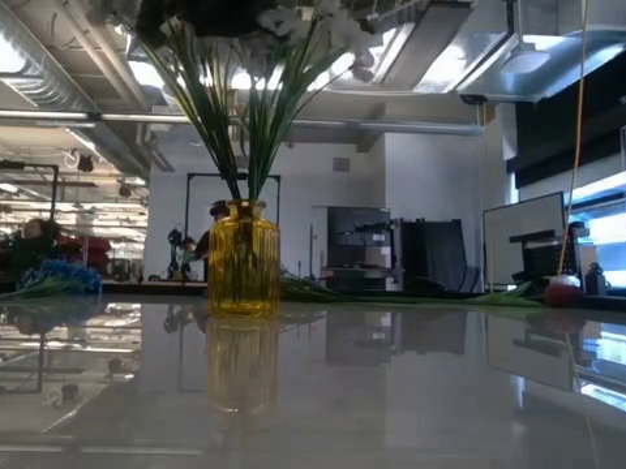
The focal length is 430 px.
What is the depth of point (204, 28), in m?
0.349
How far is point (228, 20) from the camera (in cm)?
34.5
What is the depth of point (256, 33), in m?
0.361
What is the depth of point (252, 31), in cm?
35.9
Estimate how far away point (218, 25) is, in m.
0.339
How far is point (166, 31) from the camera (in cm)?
35.8
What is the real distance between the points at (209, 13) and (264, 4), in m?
0.045
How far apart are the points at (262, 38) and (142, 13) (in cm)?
10.5
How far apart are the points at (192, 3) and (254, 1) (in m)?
0.057
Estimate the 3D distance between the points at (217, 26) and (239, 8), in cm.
2.9
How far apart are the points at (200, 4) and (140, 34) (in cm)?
7.0
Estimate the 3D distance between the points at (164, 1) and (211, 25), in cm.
5.1
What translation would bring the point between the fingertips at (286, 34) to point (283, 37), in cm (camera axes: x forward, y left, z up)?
-0.8, 0.3, -0.6
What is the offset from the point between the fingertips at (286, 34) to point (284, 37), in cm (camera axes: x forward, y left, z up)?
-0.9, 0.1, -0.6
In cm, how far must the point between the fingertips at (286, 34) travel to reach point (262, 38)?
2.6
